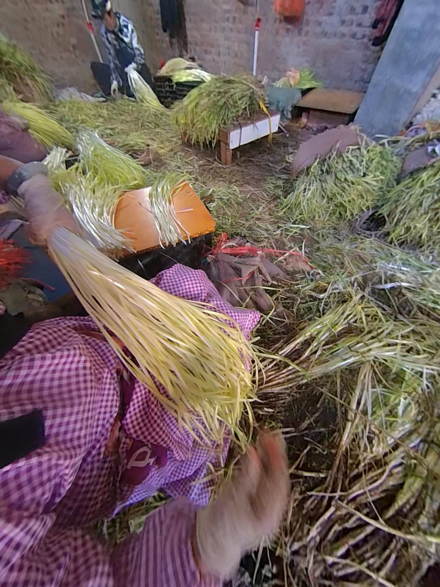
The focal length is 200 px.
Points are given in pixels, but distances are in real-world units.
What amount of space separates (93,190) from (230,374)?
0.918 m

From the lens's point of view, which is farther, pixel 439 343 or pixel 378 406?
pixel 439 343

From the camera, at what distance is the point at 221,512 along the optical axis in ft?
0.742

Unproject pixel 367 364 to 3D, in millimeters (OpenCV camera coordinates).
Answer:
(431, 207, 568)

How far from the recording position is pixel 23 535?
158mm

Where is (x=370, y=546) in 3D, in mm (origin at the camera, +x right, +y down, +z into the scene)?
(331, 558, 430)

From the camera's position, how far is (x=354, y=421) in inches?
18.85

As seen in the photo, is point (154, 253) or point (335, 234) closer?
point (154, 253)

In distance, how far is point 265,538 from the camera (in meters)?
0.475

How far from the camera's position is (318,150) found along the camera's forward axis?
1175mm

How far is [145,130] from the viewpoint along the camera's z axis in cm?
203.0

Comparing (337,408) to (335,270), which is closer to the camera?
(337,408)

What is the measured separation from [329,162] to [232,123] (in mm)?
799

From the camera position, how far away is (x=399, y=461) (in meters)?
0.460

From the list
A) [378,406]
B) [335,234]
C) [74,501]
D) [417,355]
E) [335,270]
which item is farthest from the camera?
[335,234]

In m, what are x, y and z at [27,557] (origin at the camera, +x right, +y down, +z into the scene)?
(-0.170, 0.233, 0.172)

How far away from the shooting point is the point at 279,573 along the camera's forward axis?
476mm

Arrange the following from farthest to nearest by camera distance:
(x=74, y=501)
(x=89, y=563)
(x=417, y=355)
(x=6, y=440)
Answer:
(x=417, y=355), (x=74, y=501), (x=89, y=563), (x=6, y=440)

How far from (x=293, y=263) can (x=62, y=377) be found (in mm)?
871

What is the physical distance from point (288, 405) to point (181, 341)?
1.253ft

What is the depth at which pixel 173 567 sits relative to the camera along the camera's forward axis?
0.715ft

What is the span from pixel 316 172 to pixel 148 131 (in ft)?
6.206

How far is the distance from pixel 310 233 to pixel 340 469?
107.8 cm
